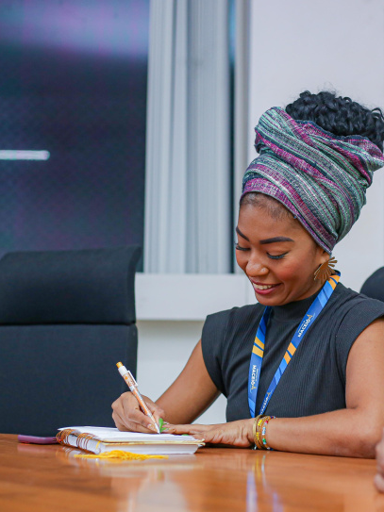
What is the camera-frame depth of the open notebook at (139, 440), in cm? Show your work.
Edges: (56, 437), (202, 445)
Actual size parallel to the image plane: about 27.5 cm
Size in pixels = sqrt((202 - 56)^2 + (445 - 437)^2) = 146 px
Focal length: about 710 px
Depth = focal length * actual size / size in pixels = 710 * 27.5 / 146 = 133.7 cm
